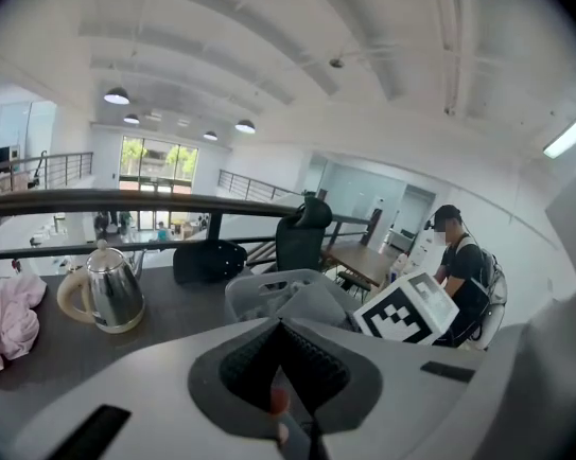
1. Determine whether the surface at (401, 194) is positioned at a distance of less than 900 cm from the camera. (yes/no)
yes
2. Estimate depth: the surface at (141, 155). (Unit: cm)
roughly 435.9 cm
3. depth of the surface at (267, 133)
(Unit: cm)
roughly 465.4 cm
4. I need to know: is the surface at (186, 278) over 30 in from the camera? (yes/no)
no
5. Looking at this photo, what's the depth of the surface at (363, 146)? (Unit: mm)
roughly 2998 mm
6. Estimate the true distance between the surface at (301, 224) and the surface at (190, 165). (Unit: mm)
roughly 6971 mm
